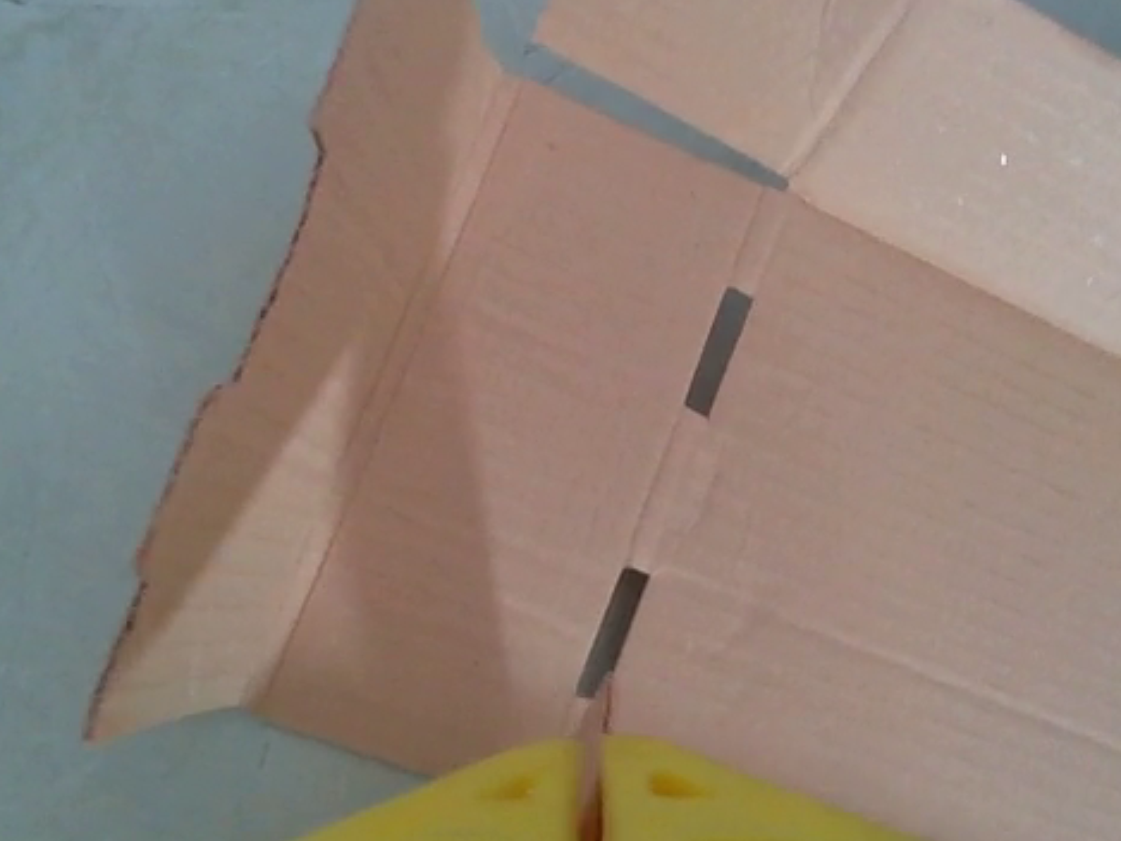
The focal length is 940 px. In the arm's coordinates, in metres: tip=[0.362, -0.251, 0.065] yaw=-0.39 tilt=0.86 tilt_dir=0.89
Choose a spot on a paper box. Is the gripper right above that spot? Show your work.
Paper box: pixel (930, 455)
Going straight down, the gripper lands at: (488, 787)
Error right in the image: about 0.067 m
Error up in the image: about 0.049 m
Image right, in the arm's axes = (cos(yaw), sin(yaw)) = (cos(-0.39), sin(-0.39)) = (0.925, -0.380)
Image up, in the arm's axes = (-sin(yaw), cos(yaw)) = (0.380, 0.925)
Move = error right * image right + error up * image up = 0.067 * (0.925, -0.380) + 0.049 * (0.380, 0.925) = (0.081, 0.020) m
New position = tip + move = (0.362, -0.251) + (0.081, 0.020) = (0.443, -0.231) m
Length of the move = sqrt(0.081^2 + 0.020^2) = 0.083 m
Lined up (within 0.02 m)? 0.083 >= 0.02, so no
